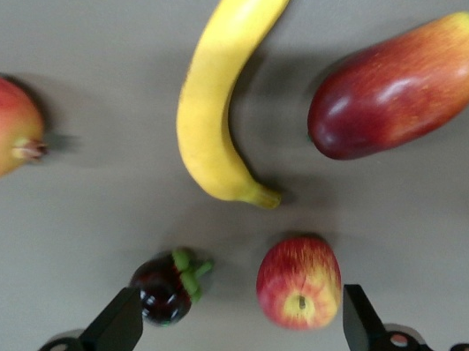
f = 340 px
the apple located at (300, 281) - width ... 7 centimetres
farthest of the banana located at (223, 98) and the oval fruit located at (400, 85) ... the banana
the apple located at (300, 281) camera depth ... 26 centimetres
